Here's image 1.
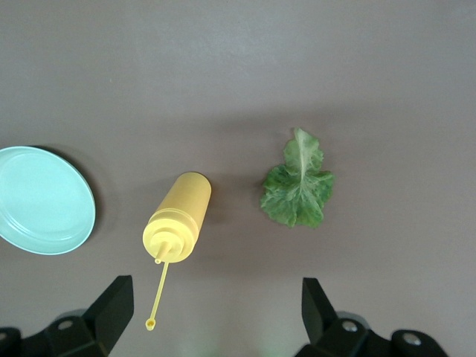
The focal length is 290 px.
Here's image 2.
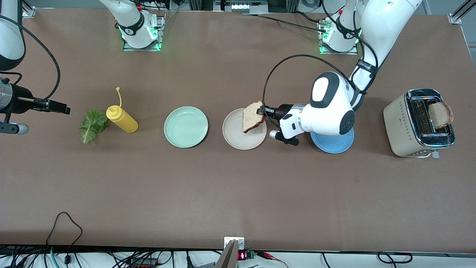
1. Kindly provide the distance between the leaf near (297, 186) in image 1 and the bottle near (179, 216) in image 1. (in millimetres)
208
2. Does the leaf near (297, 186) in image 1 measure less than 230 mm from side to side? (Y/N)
Y
